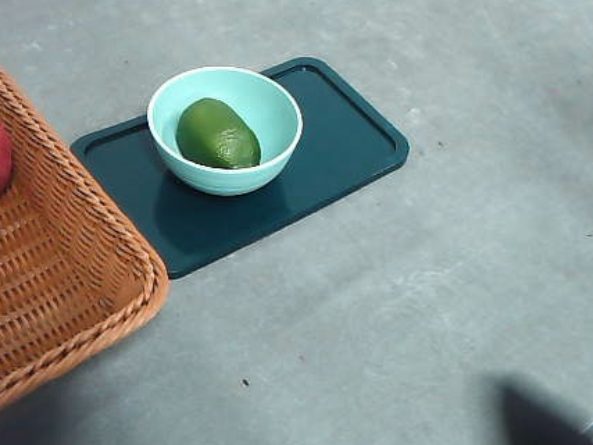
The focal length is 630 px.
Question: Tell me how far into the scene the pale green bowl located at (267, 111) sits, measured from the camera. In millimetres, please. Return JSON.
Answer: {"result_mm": 531}

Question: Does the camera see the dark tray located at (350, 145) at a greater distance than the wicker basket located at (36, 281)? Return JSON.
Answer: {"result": true}

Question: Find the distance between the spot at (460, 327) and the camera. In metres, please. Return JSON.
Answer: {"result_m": 0.468}

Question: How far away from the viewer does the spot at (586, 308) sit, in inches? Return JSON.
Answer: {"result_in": 19.4}

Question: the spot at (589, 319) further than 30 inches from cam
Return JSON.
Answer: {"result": false}

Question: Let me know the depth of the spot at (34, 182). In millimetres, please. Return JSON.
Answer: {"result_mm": 469}

